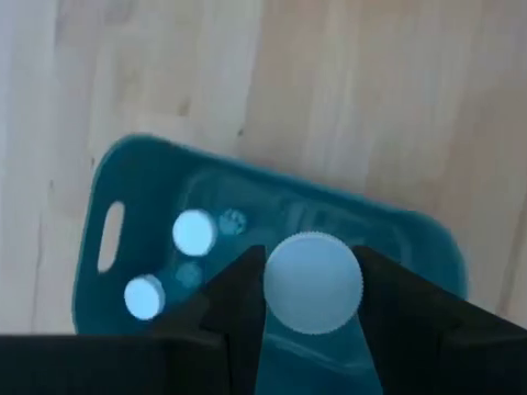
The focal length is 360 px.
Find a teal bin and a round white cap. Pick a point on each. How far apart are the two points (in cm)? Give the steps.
Teal bin: at (167, 179), depth ≈ 25.3 cm
Round white cap: at (193, 225), depth ≈ 20.5 cm
Offset in the image plane ≈ 4.2 cm
Depth offset = 25.3 - 20.5 = 4.8 cm
Total distance = √(offset in the image plane² + depth offset²) = √(4.2² + 4.8²) = 6.4 cm
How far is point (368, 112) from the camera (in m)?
0.235
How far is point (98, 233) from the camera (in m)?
0.217
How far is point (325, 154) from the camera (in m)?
0.245
